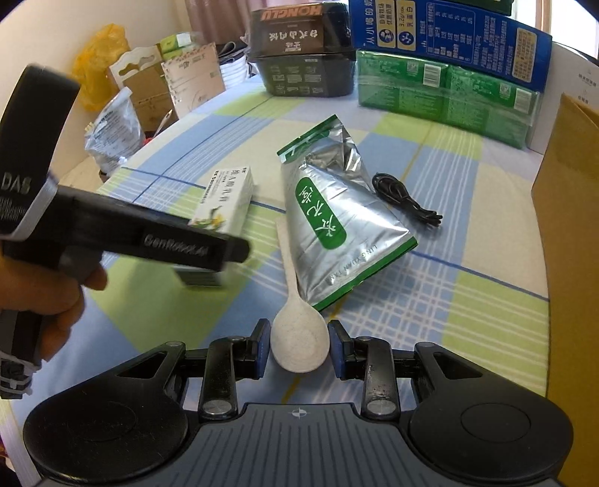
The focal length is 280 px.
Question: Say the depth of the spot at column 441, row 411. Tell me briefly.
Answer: Depth: 5.2 centimetres.

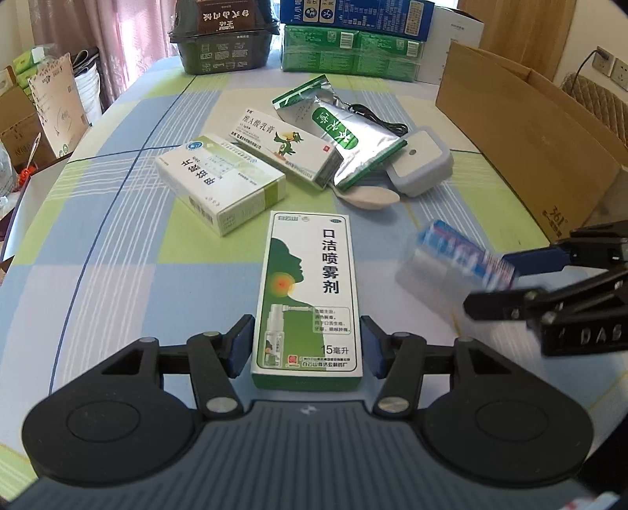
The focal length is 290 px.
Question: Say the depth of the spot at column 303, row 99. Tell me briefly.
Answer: Depth: 32.1 centimetres.

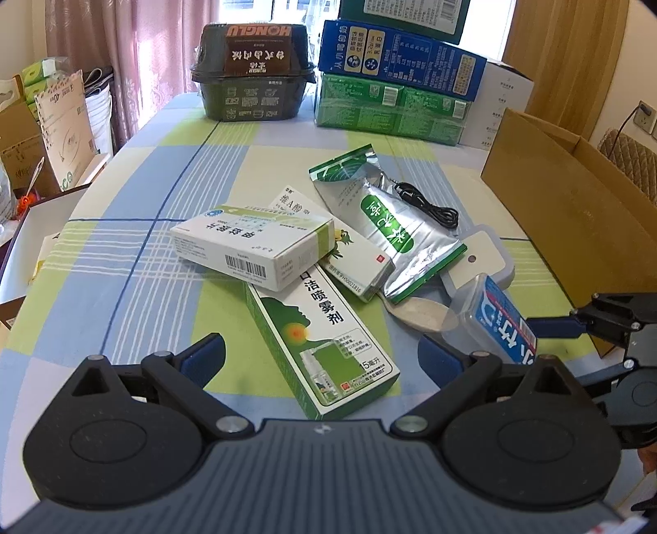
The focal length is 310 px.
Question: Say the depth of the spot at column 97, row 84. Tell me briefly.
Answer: Depth: 85.7 centimetres.

